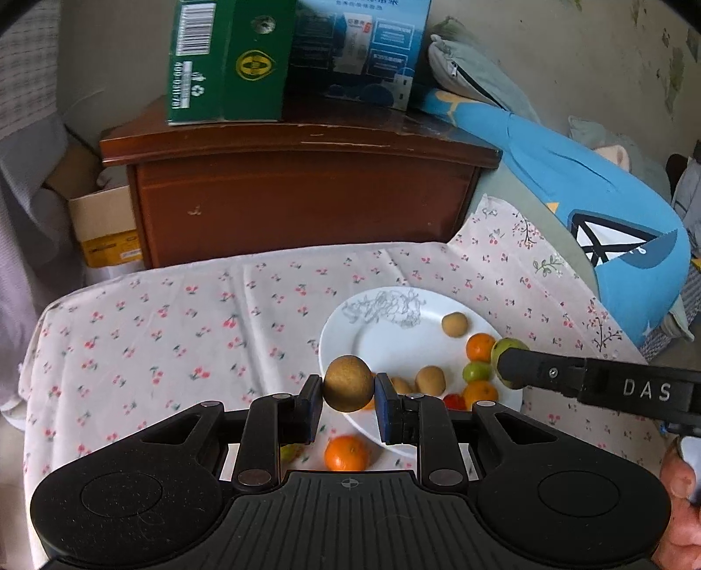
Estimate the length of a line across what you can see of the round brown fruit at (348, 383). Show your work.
Actual size: about 2.6 cm
Opposite edges: (348, 355), (348, 411)
Apparent size = 411 - 355 = 56 px
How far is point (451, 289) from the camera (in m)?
0.410
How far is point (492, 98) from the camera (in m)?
0.414
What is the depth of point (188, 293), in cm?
32.3
